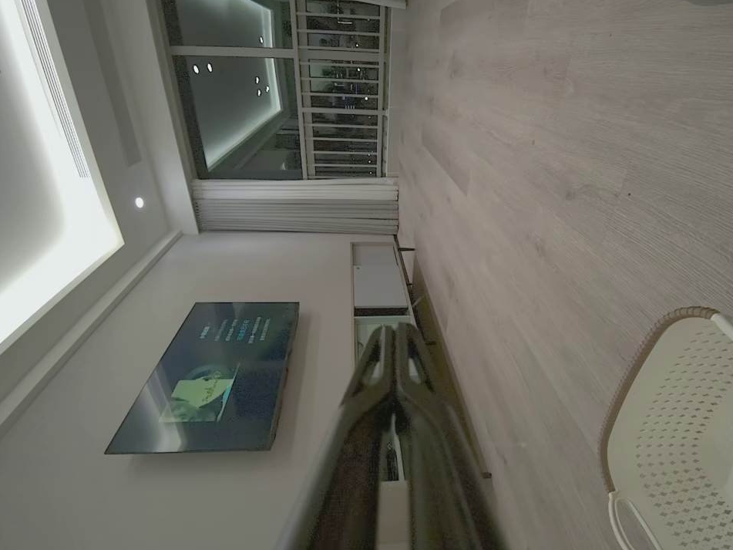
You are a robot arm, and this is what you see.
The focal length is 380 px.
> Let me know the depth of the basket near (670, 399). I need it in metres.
0.46 meters
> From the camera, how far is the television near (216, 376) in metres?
2.04 meters
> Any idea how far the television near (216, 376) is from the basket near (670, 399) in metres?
2.00 meters
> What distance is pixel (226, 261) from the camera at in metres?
3.48 meters
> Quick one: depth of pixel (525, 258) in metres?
1.09 meters
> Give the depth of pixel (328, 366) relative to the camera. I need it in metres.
2.20 meters
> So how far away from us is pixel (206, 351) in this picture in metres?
2.22 meters
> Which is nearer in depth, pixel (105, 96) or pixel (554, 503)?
Pixel (554, 503)
